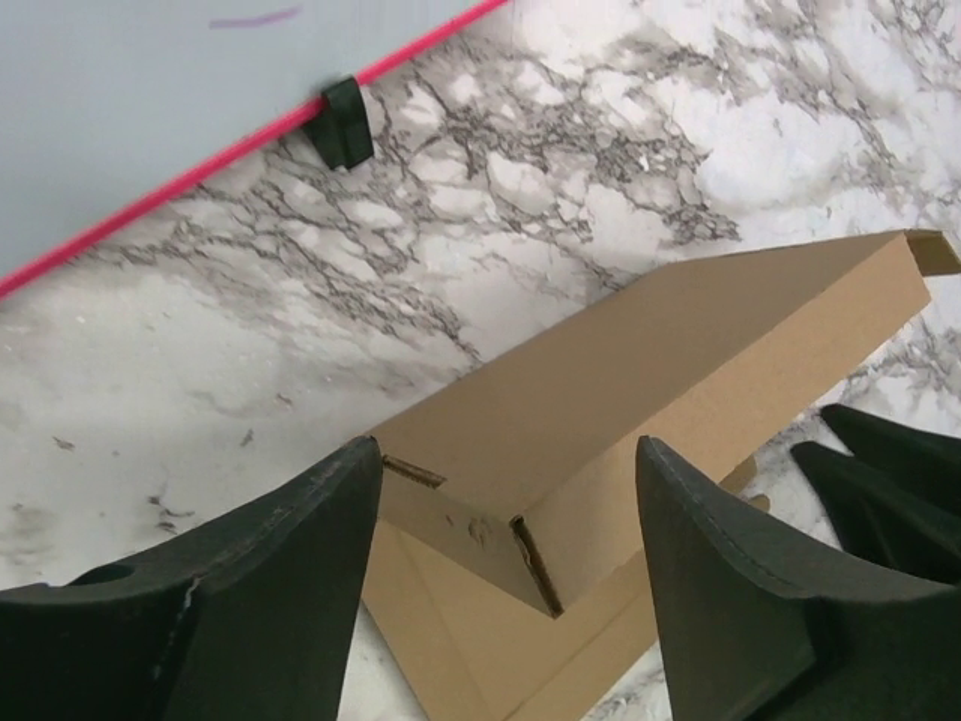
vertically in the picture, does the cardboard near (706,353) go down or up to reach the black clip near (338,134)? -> Up
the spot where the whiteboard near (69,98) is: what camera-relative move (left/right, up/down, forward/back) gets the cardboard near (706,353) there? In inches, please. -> 6.7 in left, 2.4 in up and 2.0 in back
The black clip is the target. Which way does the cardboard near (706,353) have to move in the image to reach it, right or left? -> Left
